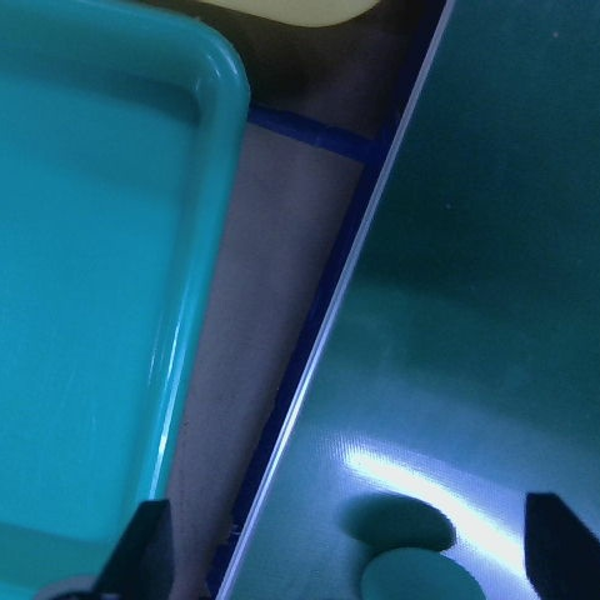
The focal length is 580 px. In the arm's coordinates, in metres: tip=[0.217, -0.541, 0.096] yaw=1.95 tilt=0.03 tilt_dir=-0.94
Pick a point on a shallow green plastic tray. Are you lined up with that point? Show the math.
Shallow green plastic tray: pixel (69, 128)
Going straight down, the gripper lands at: (340, 463)
Gap right in the image: about -0.107 m
Gap up in the image: about 0.119 m
Image right, in the arm's axes = (cos(yaw), sin(yaw)) = (cos(1.95), sin(1.95)) = (-0.370, 0.929)
Image up, in the arm's axes = (-sin(yaw), cos(yaw)) = (-0.929, -0.370)
Move = gap right * image right + gap up * image up = -0.107 * (-0.370, 0.929) + 0.119 * (-0.929, -0.370) = (-0.071, -0.143) m
Goal = tip + move = (0.217, -0.541) + (-0.071, -0.143) = (0.146, -0.684) m
Distance to move = sqrt((-0.071)^2 + (-0.143)^2) = 0.160 m
Lined up (within 0.02 m)? 0.160 >= 0.02, so no
